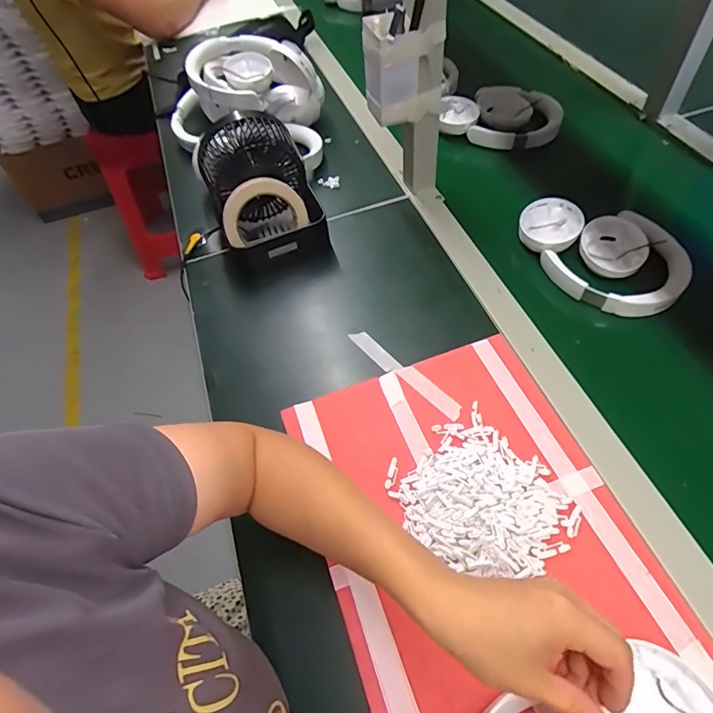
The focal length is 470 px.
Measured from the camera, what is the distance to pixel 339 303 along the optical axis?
2.008 ft

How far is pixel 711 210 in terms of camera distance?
0.72 meters

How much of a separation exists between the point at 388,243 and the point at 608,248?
0.957 ft

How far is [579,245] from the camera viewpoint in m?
0.61

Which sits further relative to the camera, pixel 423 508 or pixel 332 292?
pixel 332 292

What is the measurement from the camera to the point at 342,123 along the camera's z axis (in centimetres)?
80.8

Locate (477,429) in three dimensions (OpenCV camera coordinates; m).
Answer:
(0.122, 0.074, 0.477)

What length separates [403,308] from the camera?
23.87 inches

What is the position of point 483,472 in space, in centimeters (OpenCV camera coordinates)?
(11.8, 10.8, 43.9)

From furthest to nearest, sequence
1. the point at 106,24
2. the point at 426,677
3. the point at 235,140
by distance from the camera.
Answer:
the point at 106,24, the point at 235,140, the point at 426,677

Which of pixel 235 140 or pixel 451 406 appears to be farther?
pixel 235 140

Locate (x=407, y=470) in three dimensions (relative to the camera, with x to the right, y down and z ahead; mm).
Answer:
(50, 111, 459)

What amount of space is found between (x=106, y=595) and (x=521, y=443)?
0.38m

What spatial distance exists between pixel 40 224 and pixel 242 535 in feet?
6.47

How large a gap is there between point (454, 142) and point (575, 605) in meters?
0.71

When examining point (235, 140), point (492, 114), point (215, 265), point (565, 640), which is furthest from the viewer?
point (492, 114)

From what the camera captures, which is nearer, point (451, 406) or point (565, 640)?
point (565, 640)

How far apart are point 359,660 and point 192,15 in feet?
4.11

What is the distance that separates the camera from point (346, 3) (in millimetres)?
1087

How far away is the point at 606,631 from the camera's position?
0.831 feet

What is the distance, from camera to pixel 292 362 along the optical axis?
559 millimetres

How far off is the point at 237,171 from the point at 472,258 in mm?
326

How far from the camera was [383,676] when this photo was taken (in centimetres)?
37.5
